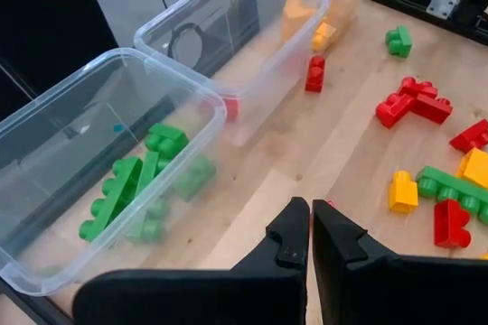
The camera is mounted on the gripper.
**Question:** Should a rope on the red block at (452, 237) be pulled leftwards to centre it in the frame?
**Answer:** yes

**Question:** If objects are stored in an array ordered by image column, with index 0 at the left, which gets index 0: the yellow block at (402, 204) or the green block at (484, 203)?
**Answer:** the yellow block

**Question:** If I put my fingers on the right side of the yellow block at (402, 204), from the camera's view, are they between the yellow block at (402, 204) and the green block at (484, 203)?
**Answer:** yes

